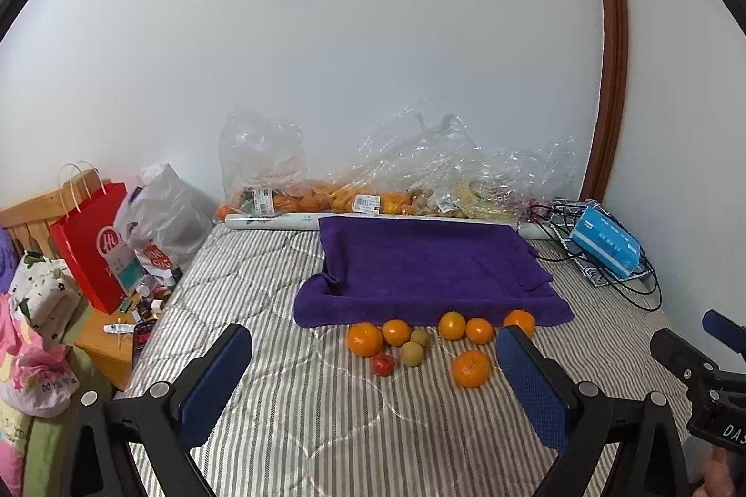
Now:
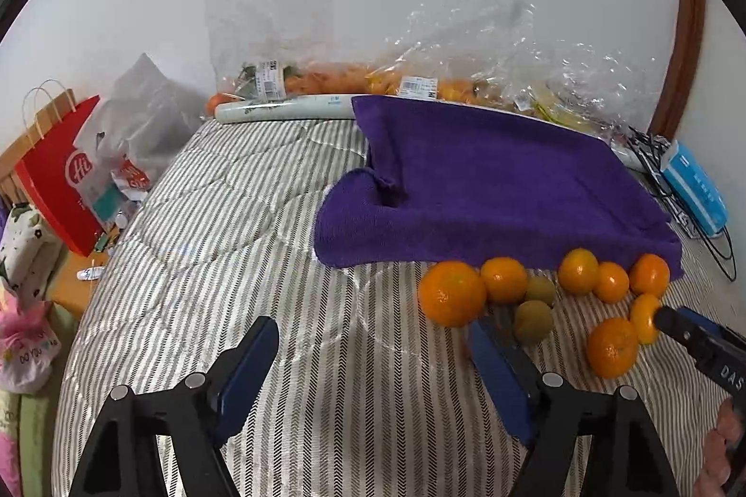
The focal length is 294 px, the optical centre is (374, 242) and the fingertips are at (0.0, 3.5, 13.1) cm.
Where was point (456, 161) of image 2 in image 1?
[385, 260]
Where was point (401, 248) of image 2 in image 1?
[340, 317]
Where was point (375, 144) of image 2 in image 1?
[329, 254]
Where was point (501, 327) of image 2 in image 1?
[396, 357]
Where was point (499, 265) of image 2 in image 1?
[393, 324]
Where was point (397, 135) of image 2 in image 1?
[347, 246]
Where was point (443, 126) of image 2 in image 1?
[380, 235]
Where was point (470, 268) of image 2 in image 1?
[373, 326]
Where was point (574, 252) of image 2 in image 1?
[447, 314]
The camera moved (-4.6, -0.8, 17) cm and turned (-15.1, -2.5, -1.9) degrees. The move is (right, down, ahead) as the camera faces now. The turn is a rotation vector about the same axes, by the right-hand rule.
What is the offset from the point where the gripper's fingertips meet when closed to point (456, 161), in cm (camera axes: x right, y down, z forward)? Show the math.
In image 1: (385, 260)
Lens distortion: too large to triangulate
Depth by eye ≈ 28.9 cm
Right of the camera ≈ 8.5 cm
Down from the camera ≈ -8.5 cm
Offset = (right, down, depth) - fingertips = (8.5, -8.5, 28.9) - (0.0, 3.5, 13.1) = (8.5, -12.0, 15.8) cm
Would the fingertips close on that exact spot? no
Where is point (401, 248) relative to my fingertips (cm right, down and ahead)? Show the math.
In image 1: (340, 317)
Lens distortion: small
Corrected for the turn = (340, 317) rotated by (15.1, 2.5, 1.9) degrees = (353, 237)
Disparity in x = 353 - 401 = -48 px
Pixels from centre = 353 - 374 = -21 px
Depth = (focal length × move right - pixels from centre × move ahead) / disparity = (294 × (-4.6) - (-21) × 17) / (-48) = (-1352.4 - (-357)) / (-48) = -995.4 / (-48) = 20.7 cm
Right of the camera = (x - centre x) × depth / focal length = (401 - 374) × 20.7 / 294 = 1.9 cm
Down from the camera = (y - centre y) × depth / focal length = (248 - 242) × 20.7 / 294 = 0.4 cm
Offset = (right, down, depth) - fingertips = (1.9, 0.4, 20.7) - (0.0, 3.5, 13.1) = (1.9, -3.1, 7.6) cm
Would the fingertips close on that exact spot? no
